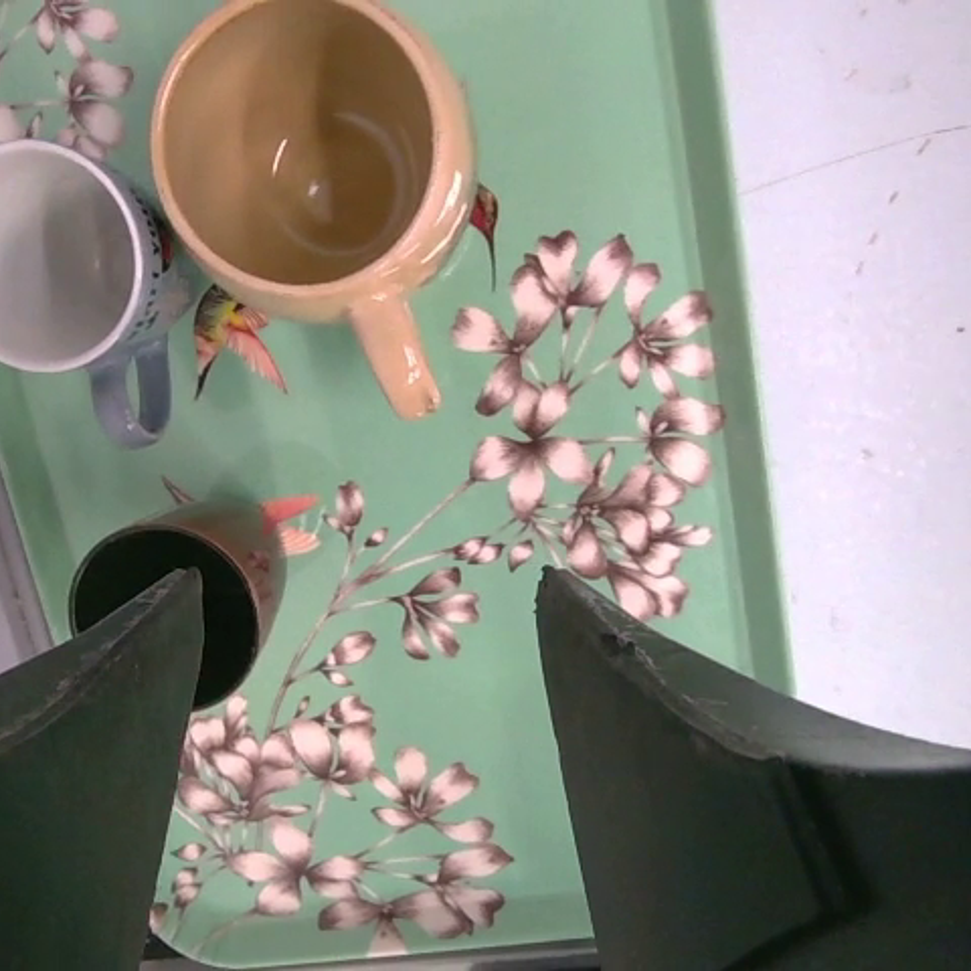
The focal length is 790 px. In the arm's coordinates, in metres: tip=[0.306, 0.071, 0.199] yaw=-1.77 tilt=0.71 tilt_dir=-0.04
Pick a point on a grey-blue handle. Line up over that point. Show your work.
Grey-blue handle: at (132, 429)
Going straight down, the gripper lands at: (435, 453)
Gap right in the picture: about -0.098 m
Gap up in the picture: about 0.016 m
Picture right, in the arm's axes = (cos(yaw), sin(yaw)) = (cos(-1.77), sin(-1.77)) = (-0.198, -0.980)
Picture up, in the arm's axes = (-sin(yaw), cos(yaw)) = (0.980, -0.198)
Move = gap right * picture right + gap up * picture up = -0.098 * (-0.198, -0.980) + 0.016 * (0.980, -0.198) = (0.035, 0.093) m
New position = tip + move = (0.306, 0.071) + (0.035, 0.093) = (0.341, 0.164) m
Distance to move = sqrt(0.035^2 + 0.093^2) = 0.099 m
Lined up before moving (within 0.02 m)? 0.099 >= 0.02, so no
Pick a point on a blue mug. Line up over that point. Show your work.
Blue mug: at (59, 272)
Going straight down, the gripper lands at: (435, 453)
Gap right in the picture: about -0.120 m
Gap up in the picture: about 0.069 m
Picture right, in the arm's axes = (cos(yaw), sin(yaw)) = (cos(-1.77), sin(-1.77)) = (-0.198, -0.980)
Picture up, in the arm's axes = (-sin(yaw), cos(yaw)) = (0.980, -0.198)
Move = gap right * picture right + gap up * picture up = -0.120 * (-0.198, -0.980) + 0.069 * (0.980, -0.198) = (0.091, 0.104) m
New position = tip + move = (0.306, 0.071) + (0.091, 0.104) = (0.397, 0.175) m
Distance to move = sqrt(0.091^2 + 0.104^2) = 0.138 m
Lined up before moving (within 0.02 m)? 0.138 >= 0.02, so no
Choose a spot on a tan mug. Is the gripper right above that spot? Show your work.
Tan mug: at (316, 142)
Going straight down, the gripper lands at: (435, 453)
Gap right in the picture: about -0.045 m
Gap up in the picture: about 0.120 m
Picture right, in the arm's axes = (cos(yaw), sin(yaw)) = (cos(-1.77), sin(-1.77)) = (-0.198, -0.980)
Picture up, in the arm's axes = (-sin(yaw), cos(yaw)) = (0.980, -0.198)
Move = gap right * picture right + gap up * picture up = -0.045 * (-0.198, -0.980) + 0.120 * (0.980, -0.198) = (0.127, 0.020) m
New position = tip + move = (0.306, 0.071) + (0.127, 0.020) = (0.433, 0.091) m
Distance to move = sqrt(0.127^2 + 0.020^2) = 0.129 m
Lined up (within 0.02 m)? 0.129 >= 0.02, so no
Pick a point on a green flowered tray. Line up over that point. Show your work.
Green flowered tray: at (369, 808)
Going straight down, the gripper lands at: (435, 453)
Gap right in the picture: about -0.030 m
Gap up in the picture: about -0.167 m
Picture right, in the arm's axes = (cos(yaw), sin(yaw)) = (cos(-1.77), sin(-1.77)) = (-0.198, -0.980)
Picture up, in the arm's axes = (-sin(yaw), cos(yaw)) = (0.980, -0.198)
Move = gap right * picture right + gap up * picture up = -0.030 * (-0.198, -0.980) + (-0.167) * (0.980, -0.198) = (-0.158, 0.062) m
New position = tip + move = (0.306, 0.071) + (-0.158, 0.062) = (0.148, 0.133) m
Distance to move = sqrt((-0.158)^2 + 0.062^2) = 0.170 m
Lined up before moving (within 0.02 m)? 0.170 >= 0.02, so no
